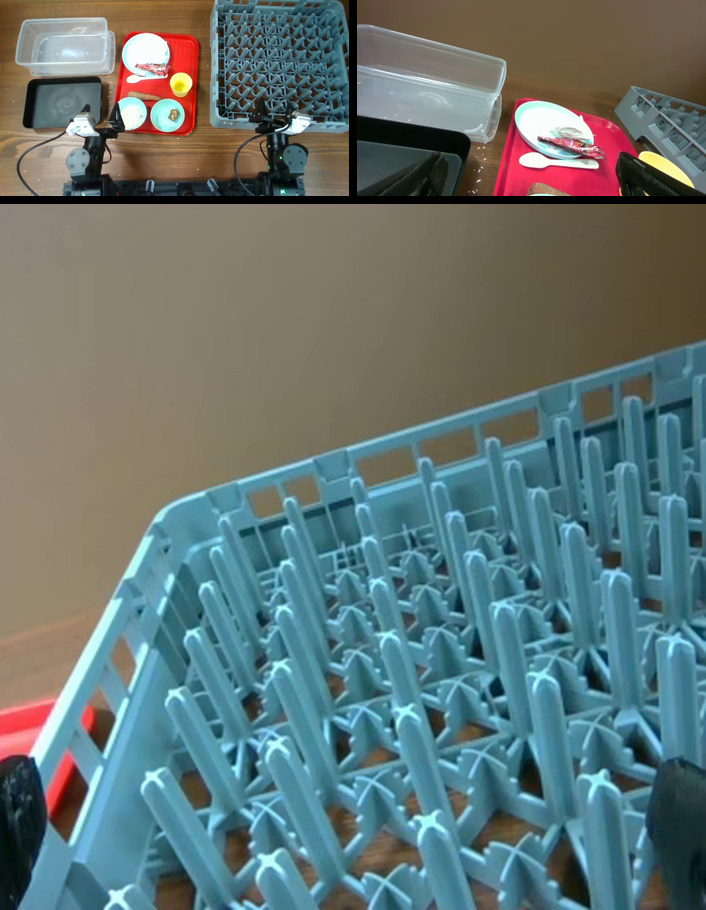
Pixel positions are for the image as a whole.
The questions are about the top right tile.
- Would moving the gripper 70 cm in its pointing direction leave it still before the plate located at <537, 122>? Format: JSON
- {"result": false}
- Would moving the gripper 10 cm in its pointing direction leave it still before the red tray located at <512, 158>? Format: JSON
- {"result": true}
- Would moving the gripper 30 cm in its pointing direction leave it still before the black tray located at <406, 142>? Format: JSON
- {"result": false}
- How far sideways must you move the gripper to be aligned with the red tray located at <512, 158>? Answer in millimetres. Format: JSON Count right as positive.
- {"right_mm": -33}
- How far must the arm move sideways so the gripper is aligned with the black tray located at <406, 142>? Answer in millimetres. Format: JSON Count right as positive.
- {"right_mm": -191}
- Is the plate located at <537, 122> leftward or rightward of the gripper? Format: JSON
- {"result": "right"}
